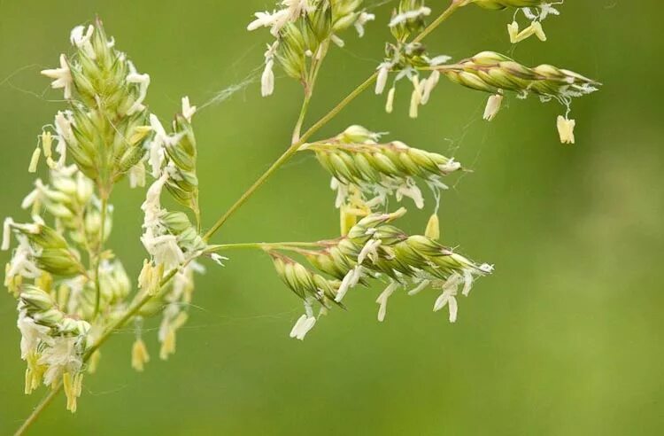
Taking its longest dimension, the flowering panicle branch at 378,264 measures about 24 mm.
